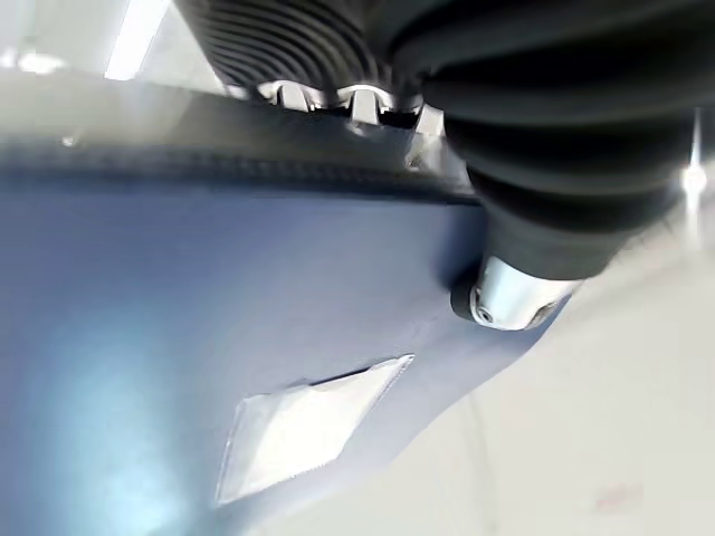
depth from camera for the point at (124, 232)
0.063 m
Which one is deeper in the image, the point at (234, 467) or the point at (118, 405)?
The point at (234, 467)
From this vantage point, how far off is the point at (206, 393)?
0.105 m
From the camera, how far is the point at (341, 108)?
0.096 m
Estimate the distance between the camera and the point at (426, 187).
0.090 m
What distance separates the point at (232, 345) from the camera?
0.097 m
